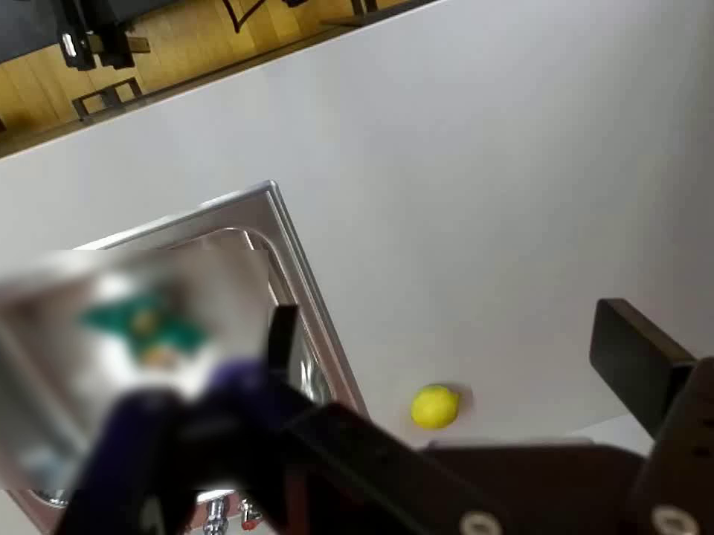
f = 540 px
(1) From the camera's point of view, which is nearer: the yellow lemon-like ball @ (436,406) or point (482,111)?
Solution: point (482,111)
(2) distance point (435,267) and the yellow lemon-like ball @ (436,406)
(Unit: inches) Digits only.
Solution: 7.1
(3) please estimate depth for point (435,267)
(Unit: inches) Digits only.
Solution: 25.7
(4) depth of point (644,343)
(Unit: inches) Digits only.
Solution: 5.3
(5) Give me the depth of point (588,484). (Unit: inches) Digits only.
Solution: 3.4
